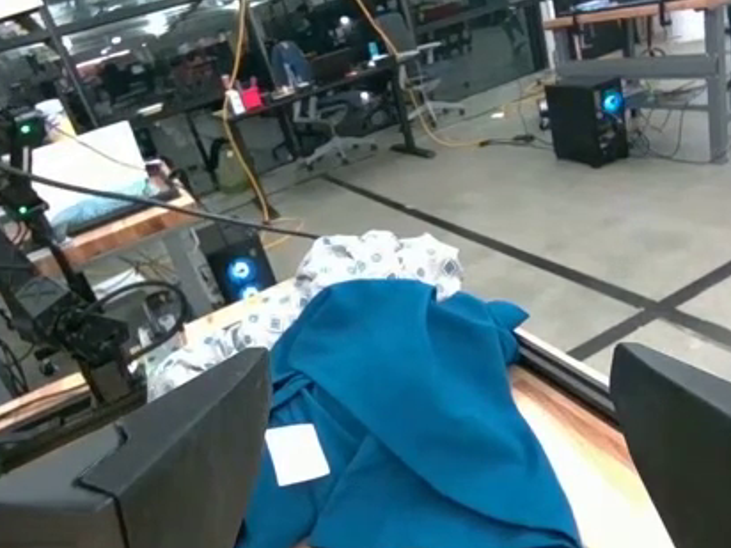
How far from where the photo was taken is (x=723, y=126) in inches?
115.42

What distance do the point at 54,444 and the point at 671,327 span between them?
74.05 inches

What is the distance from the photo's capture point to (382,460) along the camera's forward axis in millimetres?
438

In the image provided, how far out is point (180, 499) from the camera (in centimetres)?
6.9

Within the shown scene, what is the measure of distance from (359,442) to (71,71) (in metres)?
4.54

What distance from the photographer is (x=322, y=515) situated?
1.401 feet

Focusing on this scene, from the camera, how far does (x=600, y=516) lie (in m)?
0.38

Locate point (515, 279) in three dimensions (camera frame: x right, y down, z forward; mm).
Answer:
(664, 25, 2520)

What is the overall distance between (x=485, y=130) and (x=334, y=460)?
467.9 centimetres

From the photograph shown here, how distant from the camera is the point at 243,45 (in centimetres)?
430.3

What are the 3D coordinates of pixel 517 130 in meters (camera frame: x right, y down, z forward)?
(1.199, -1.128, 4.508)

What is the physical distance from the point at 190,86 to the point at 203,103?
166 mm

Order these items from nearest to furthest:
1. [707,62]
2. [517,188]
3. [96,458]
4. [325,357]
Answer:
[96,458]
[325,357]
[707,62]
[517,188]

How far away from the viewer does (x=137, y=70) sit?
15.015ft

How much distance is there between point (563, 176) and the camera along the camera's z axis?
3.47 metres

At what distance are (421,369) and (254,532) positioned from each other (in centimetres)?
17.4

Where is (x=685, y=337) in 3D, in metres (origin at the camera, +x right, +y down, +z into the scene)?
(1.063, 0.212, 1.847)

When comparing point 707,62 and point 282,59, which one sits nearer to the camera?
point 707,62

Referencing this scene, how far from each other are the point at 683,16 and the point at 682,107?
0.47 meters

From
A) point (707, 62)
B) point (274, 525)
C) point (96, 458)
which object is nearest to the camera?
point (96, 458)

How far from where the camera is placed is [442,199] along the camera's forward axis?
12.263ft

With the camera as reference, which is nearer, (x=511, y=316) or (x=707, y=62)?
(x=511, y=316)

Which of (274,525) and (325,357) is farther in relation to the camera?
(325,357)
